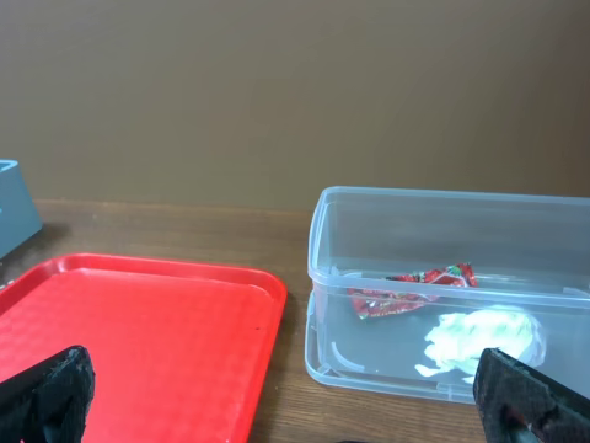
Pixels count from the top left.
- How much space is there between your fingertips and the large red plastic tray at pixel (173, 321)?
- About 32.6 cm.
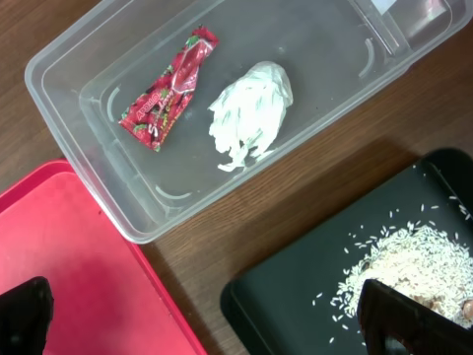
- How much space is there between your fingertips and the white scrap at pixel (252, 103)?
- About 25.0 cm.
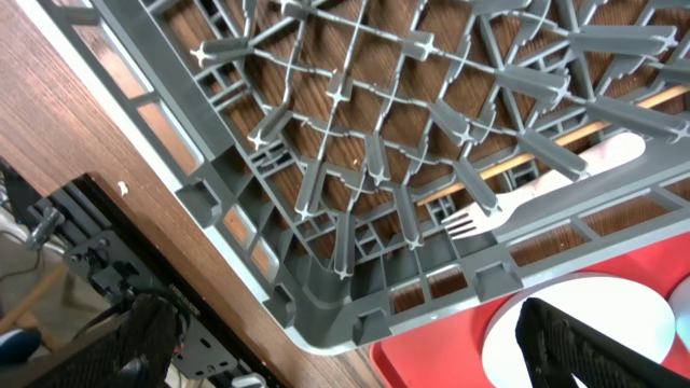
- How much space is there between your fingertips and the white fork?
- About 20.5 cm.
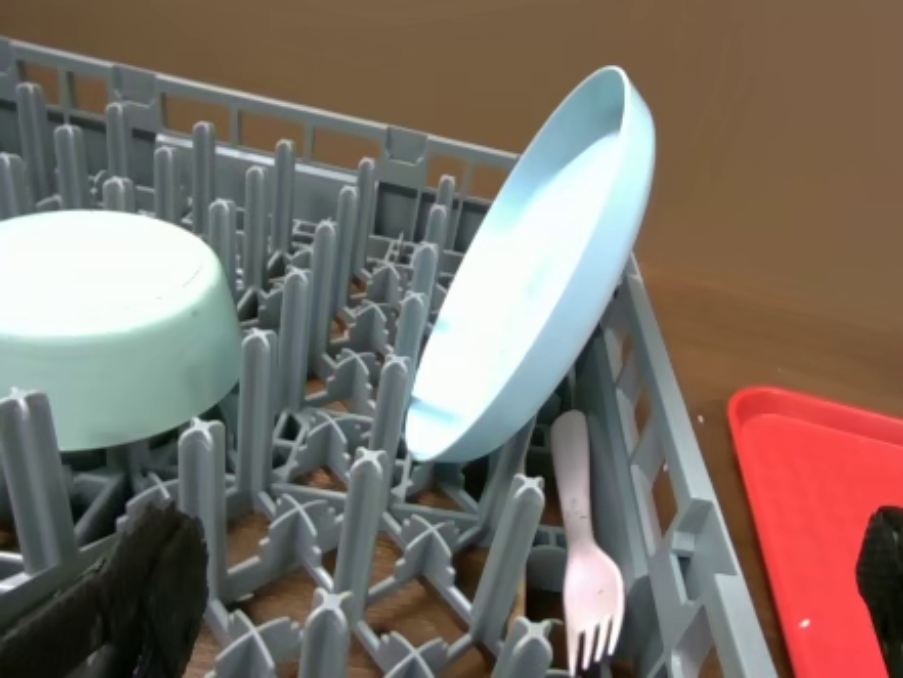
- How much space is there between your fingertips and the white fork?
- About 17.3 cm.
